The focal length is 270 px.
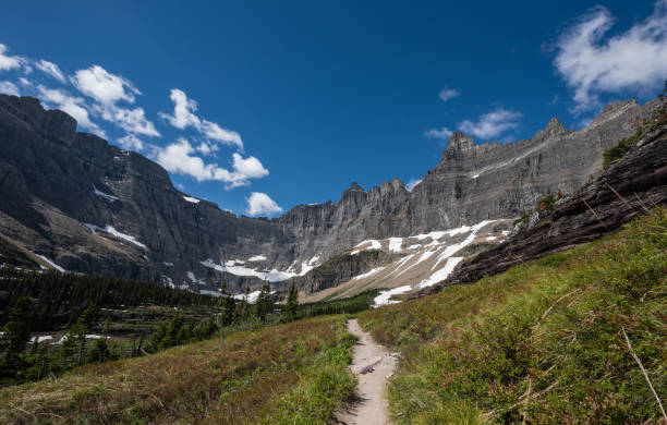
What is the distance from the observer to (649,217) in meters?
5.02

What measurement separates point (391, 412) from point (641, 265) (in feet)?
17.2

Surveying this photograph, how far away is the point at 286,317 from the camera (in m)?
59.2

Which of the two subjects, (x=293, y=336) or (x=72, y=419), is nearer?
(x=72, y=419)

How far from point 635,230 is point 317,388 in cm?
832

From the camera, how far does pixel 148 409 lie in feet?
27.8

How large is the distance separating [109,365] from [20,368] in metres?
32.3

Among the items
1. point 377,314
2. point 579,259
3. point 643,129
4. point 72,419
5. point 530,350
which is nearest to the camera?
point 530,350

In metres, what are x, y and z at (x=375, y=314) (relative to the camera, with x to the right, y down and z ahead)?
(3.47, 8.43, 22.22)

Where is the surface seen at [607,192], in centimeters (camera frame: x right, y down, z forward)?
(1960, -144, 1920)

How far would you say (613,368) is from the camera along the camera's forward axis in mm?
2898

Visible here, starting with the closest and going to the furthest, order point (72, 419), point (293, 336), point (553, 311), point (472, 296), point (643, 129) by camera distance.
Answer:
1. point (553, 311)
2. point (72, 419)
3. point (472, 296)
4. point (293, 336)
5. point (643, 129)

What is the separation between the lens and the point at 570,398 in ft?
9.67

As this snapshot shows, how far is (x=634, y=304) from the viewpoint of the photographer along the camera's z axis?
337cm

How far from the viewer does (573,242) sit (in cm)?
1931

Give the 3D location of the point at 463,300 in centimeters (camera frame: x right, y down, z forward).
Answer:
(667, 449, 1376)

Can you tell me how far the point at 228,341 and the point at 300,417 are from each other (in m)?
14.5

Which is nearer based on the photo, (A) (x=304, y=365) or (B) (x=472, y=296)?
(A) (x=304, y=365)

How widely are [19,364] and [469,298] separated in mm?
49508

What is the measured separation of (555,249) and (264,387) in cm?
2264

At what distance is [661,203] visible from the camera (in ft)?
47.3

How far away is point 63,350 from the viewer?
43906mm

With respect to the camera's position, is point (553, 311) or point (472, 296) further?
point (472, 296)
